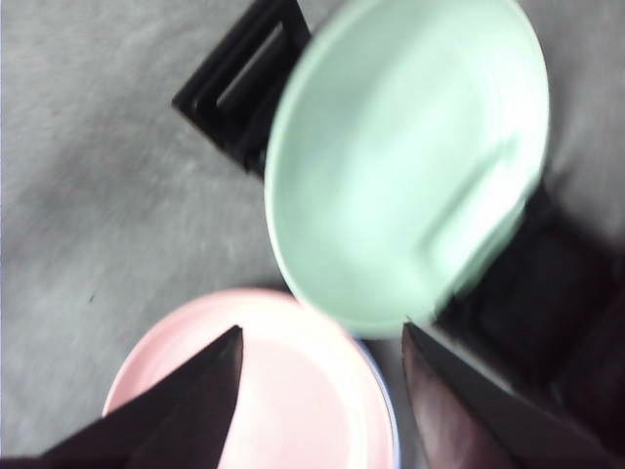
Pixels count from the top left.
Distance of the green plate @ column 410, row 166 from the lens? 10.6 inches
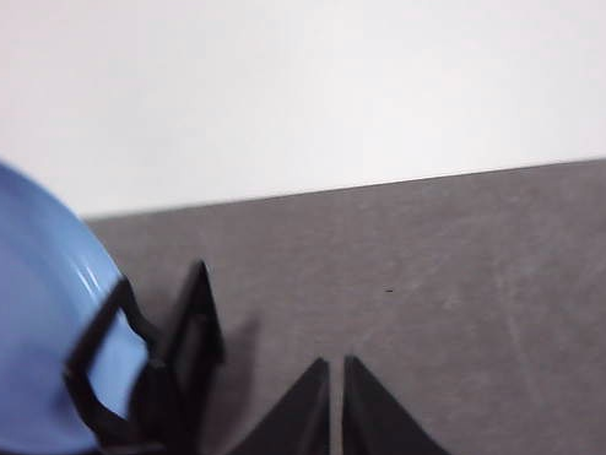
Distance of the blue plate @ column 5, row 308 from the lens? 13.6 inches
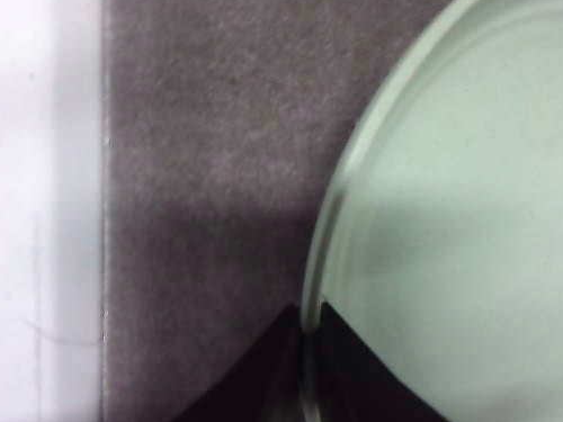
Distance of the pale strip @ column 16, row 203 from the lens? 5.7 inches
